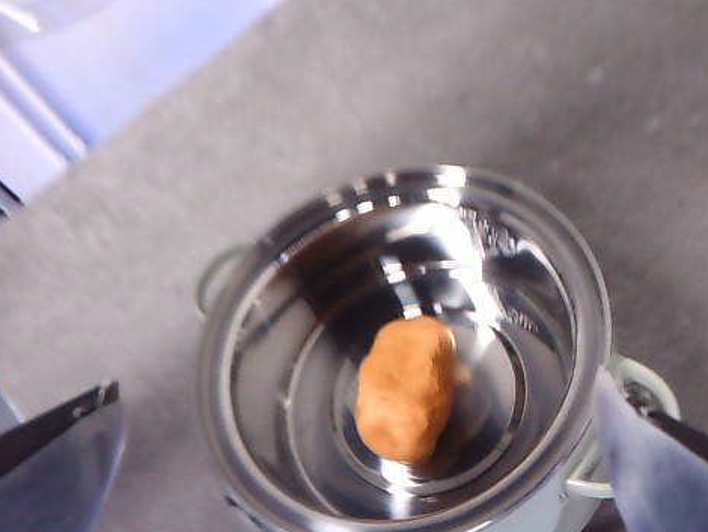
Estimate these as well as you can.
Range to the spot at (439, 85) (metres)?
0.682 metres.
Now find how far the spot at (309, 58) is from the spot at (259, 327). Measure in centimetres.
44.8 centimetres.
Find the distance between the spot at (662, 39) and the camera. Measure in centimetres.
61.5 centimetres.
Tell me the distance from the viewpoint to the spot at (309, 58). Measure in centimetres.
78.1 centimetres.
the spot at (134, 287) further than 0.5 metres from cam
Yes.
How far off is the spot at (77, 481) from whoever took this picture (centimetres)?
10.8 centimetres.
